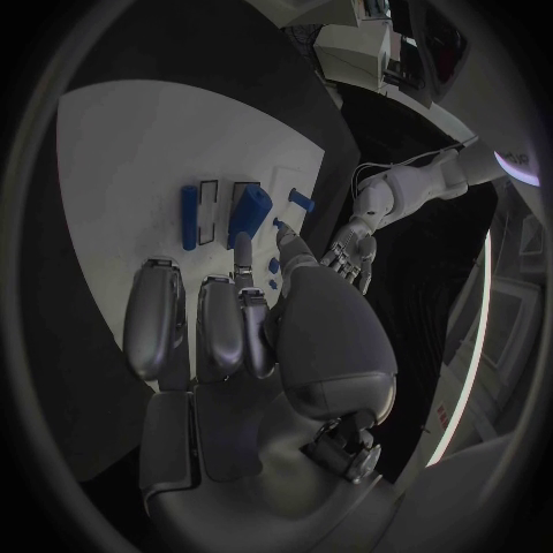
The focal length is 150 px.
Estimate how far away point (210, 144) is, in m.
0.120
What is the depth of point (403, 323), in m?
0.758
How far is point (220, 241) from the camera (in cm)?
19.1
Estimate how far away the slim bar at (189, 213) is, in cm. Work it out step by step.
Physical size ≈ 5.3 cm
Endpoints: (189, 186), (189, 250)
Apparent size = 250 − 186 = 64 px
Distance = focal length × physical size ÷ apparent size = 150 × 5.3 ÷ 64 = 12.4 cm
